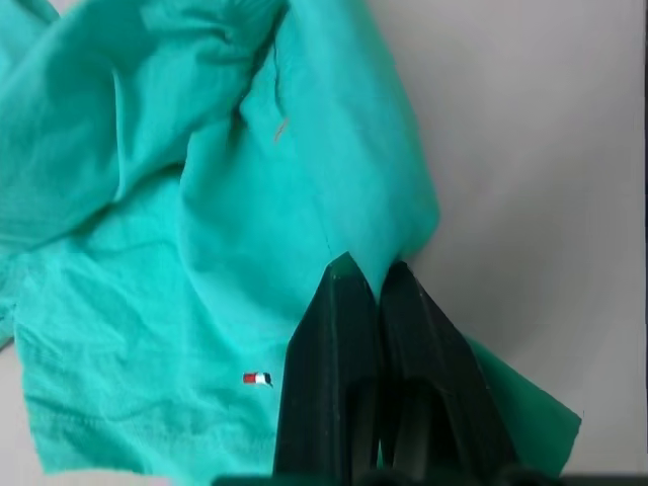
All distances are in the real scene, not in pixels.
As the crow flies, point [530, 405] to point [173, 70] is 14.8 cm.
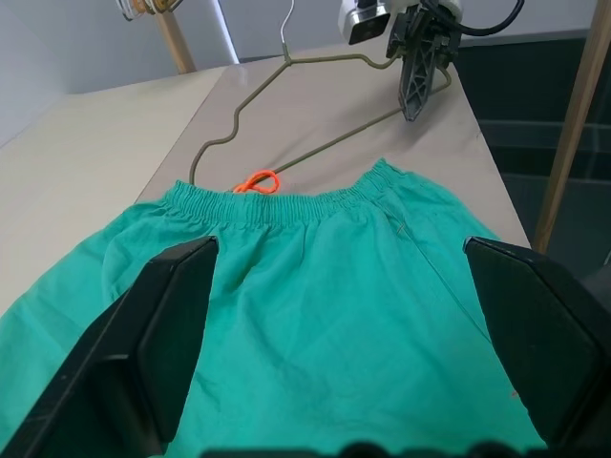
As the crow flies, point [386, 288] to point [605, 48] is 63.4 cm.
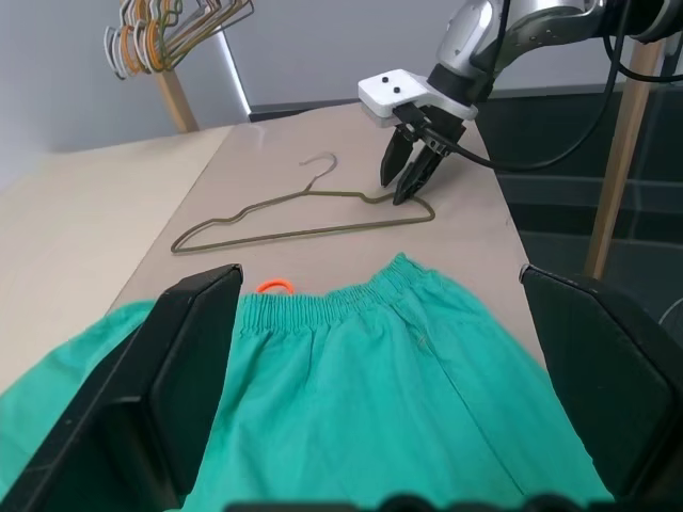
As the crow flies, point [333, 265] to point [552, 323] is 29.2 cm.
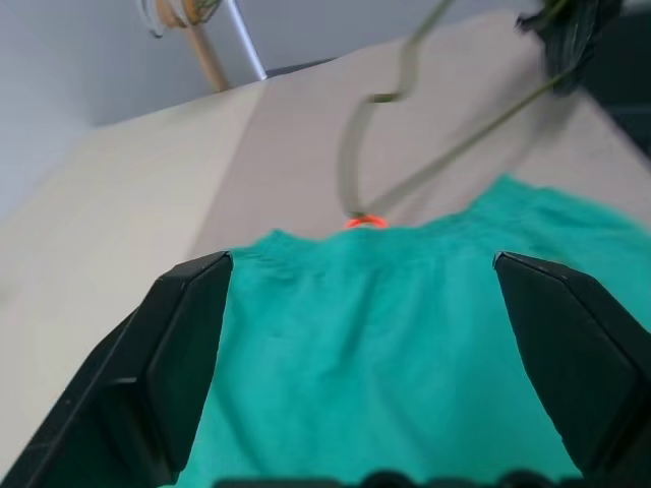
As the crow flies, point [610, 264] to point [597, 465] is 19.8 cm.
